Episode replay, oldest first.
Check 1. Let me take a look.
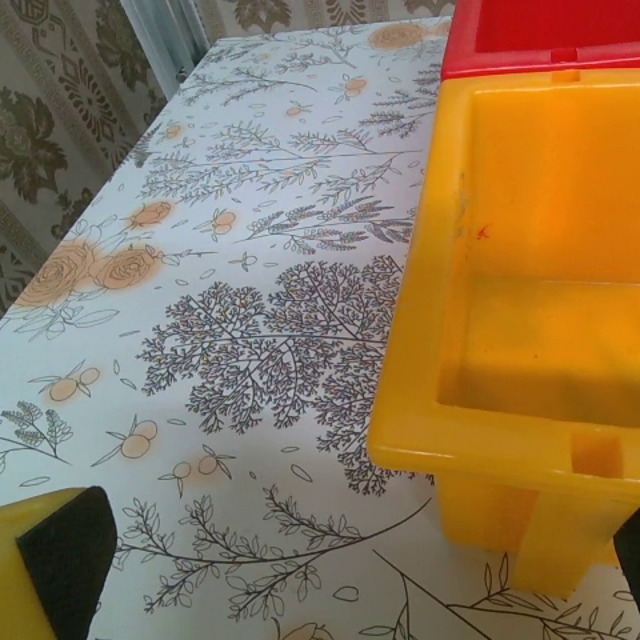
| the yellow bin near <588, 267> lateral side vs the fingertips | right |
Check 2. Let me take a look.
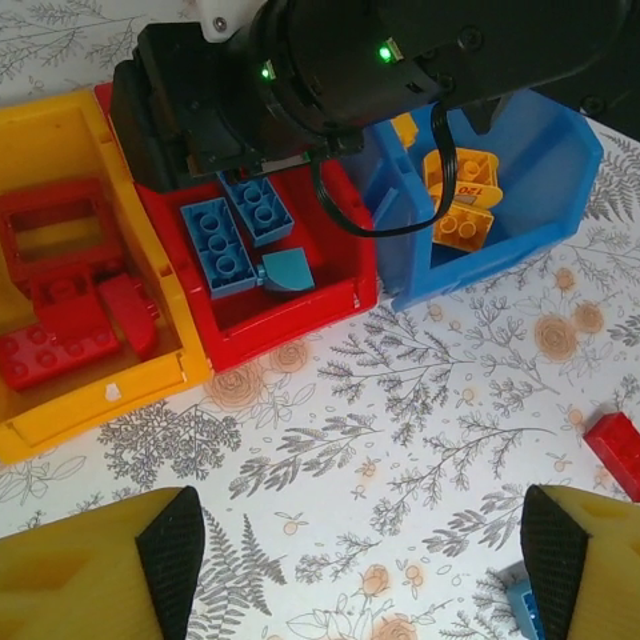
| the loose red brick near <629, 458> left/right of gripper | right |
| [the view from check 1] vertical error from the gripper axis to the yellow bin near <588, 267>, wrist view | up by 0.8 centimeters |
